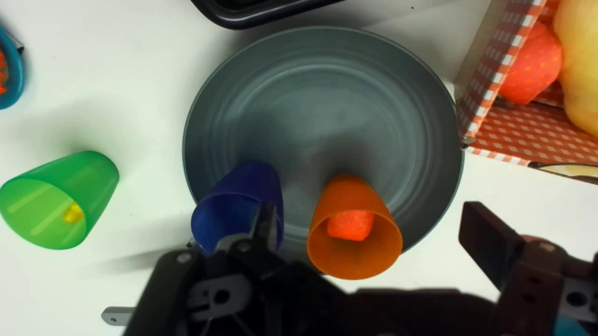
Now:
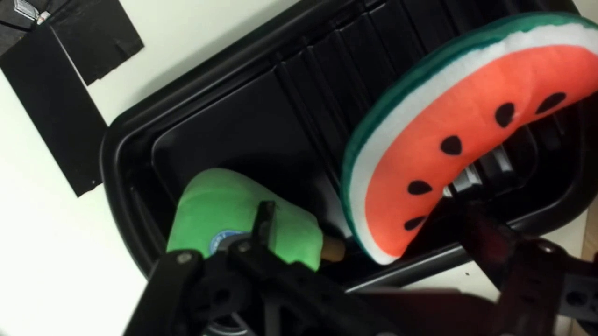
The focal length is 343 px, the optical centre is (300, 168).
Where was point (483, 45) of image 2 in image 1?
out of view
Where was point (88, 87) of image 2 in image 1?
out of view
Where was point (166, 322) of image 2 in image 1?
on the gripper
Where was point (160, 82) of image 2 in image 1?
out of view
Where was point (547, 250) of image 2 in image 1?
on the gripper
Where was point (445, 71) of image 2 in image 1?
out of view
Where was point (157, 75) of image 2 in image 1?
out of view
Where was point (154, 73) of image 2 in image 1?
out of view
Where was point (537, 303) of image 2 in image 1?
on the gripper
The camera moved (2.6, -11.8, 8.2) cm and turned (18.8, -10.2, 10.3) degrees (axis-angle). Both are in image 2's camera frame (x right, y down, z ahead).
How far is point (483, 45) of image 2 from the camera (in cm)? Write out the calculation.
Match in image 1: out of view, so can't triangulate
Depth by eye: about 12.7 cm
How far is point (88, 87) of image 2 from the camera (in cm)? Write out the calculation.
Match in image 1: out of view, so can't triangulate
Depth by eye: about 22.6 cm
